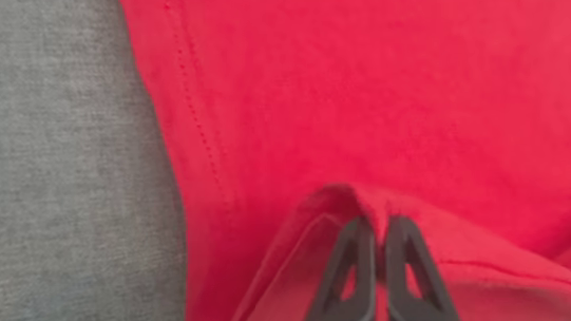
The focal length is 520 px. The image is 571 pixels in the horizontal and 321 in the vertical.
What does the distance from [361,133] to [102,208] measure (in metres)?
0.081

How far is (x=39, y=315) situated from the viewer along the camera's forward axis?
0.435 feet

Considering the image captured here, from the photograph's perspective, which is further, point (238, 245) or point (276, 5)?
point (276, 5)

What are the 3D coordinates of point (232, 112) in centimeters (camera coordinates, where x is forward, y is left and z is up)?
(15.9, 1.5, 1.4)

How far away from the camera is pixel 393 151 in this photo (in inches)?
7.00

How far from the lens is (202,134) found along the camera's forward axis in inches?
6.07

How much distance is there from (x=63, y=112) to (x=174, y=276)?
1.95 inches

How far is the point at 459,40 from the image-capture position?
0.200m

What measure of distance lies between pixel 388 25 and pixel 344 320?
0.136m

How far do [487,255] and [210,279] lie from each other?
0.075 metres

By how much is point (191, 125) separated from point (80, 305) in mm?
54

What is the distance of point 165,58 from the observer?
154 mm

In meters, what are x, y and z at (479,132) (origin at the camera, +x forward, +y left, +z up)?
(0.193, -0.074, 0.011)

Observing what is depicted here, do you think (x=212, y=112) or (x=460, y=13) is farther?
(x=460, y=13)

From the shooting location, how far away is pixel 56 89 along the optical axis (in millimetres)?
143

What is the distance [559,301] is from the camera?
0.141 metres

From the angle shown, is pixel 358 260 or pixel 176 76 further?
pixel 176 76

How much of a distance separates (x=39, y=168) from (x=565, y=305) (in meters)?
0.148

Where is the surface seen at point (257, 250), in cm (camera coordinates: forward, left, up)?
(15.2, 0.8, -2.6)

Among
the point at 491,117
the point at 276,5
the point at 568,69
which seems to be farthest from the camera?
the point at 568,69

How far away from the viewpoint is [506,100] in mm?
201

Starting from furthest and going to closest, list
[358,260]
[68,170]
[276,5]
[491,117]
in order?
[491,117] → [276,5] → [68,170] → [358,260]

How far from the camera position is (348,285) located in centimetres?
8.9
